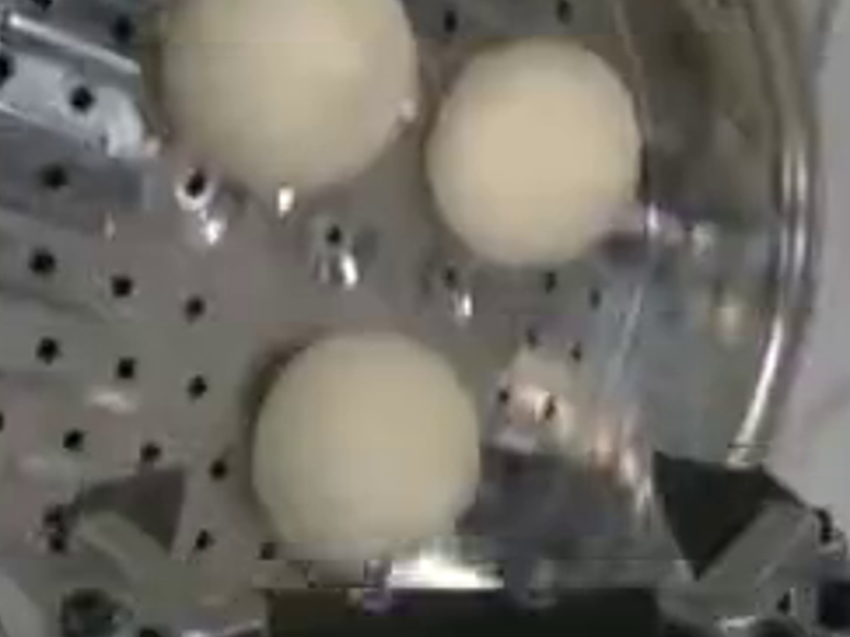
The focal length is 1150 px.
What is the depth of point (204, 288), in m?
0.346
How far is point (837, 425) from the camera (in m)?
0.737
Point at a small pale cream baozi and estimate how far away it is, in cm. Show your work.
Location: (288, 47)
Edges: (166, 61), (414, 61)
Span in the image = 414 − 166 = 248 px
True span ≈ 6.9 cm
Distance = focal length × true span ÷ span in the image = 1150 × 6.9 ÷ 248 = 32.0 cm
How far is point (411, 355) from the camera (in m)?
0.356
